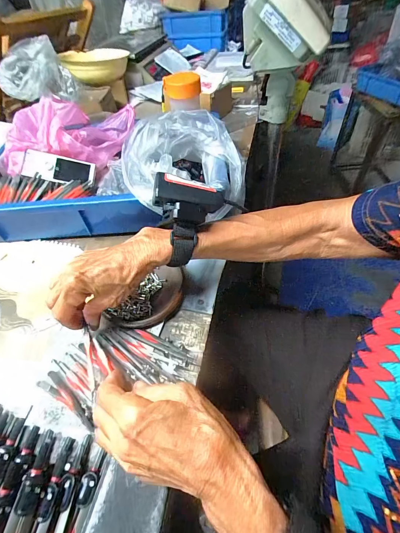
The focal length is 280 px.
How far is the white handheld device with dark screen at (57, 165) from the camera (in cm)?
52.3
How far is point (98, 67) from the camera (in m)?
0.776
